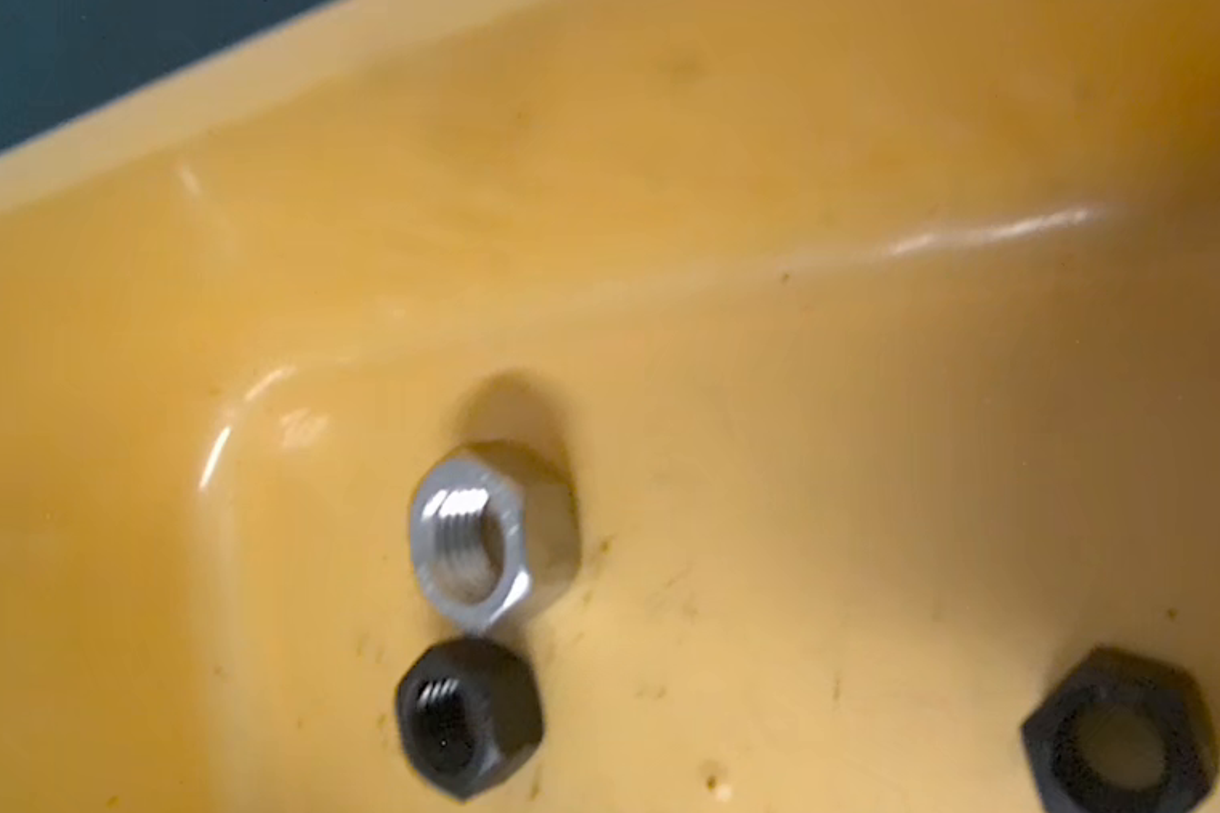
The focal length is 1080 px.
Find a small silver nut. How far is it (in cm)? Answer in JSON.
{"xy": [489, 510], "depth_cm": 15.6}
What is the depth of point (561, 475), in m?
0.160
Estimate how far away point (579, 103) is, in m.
0.107
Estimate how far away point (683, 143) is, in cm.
11.5
